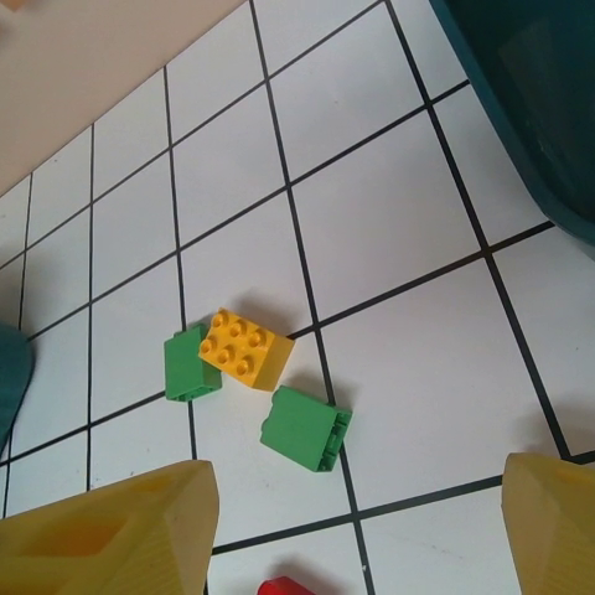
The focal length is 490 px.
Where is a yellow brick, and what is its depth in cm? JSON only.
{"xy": [246, 351], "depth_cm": 27.0}
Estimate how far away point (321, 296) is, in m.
0.28
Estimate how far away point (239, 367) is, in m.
0.27
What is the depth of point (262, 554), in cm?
25.1
